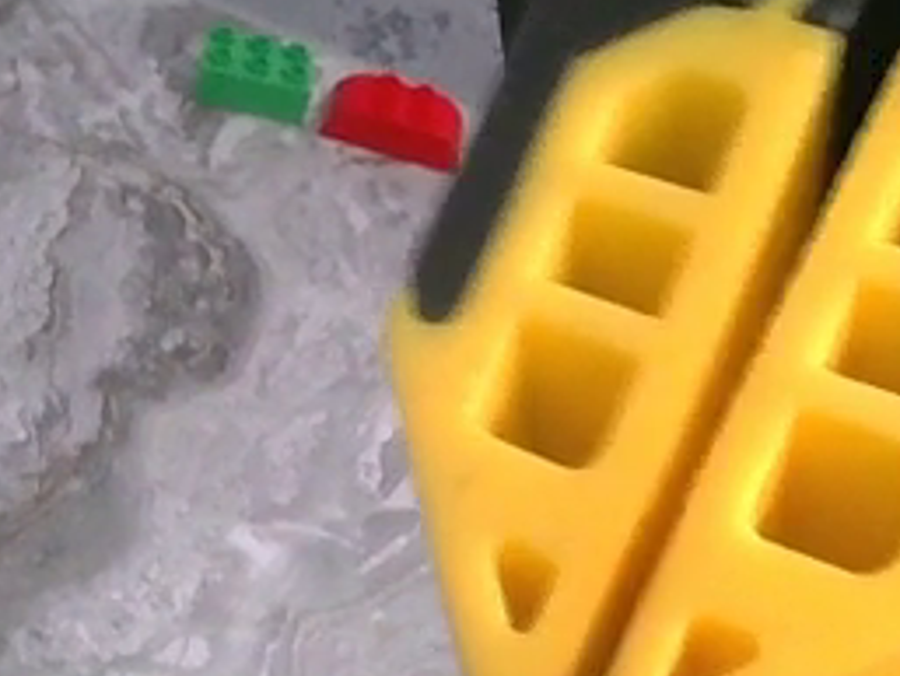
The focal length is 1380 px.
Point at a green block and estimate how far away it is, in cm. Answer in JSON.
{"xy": [253, 71], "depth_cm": 58.6}
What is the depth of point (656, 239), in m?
0.106
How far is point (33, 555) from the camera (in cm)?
41.3
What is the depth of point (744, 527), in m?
0.094
